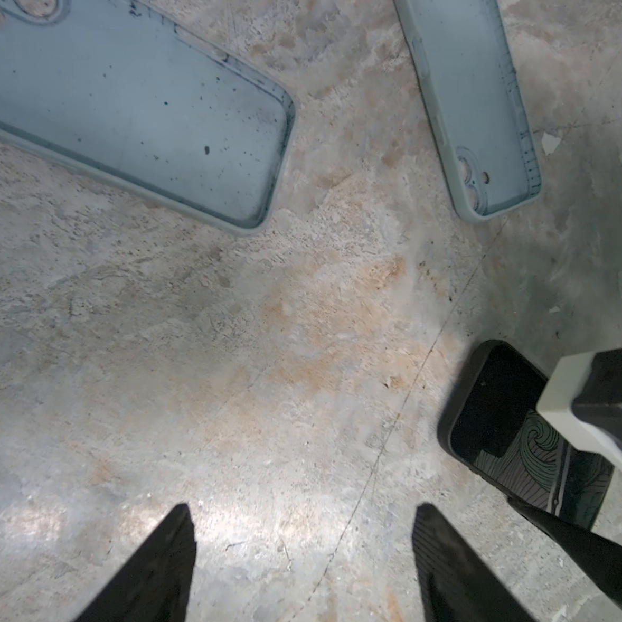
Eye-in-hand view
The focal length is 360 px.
How much do the fingers need to go left or right to get in line with the dark phone at [493, 432] in centimetres?
=> 12.1 centimetres to the right
Project the fingertip-to-dark phone at [493, 432] vector onto the approach axis: how long is it in centimetres?
=> about 10.4 centimetres
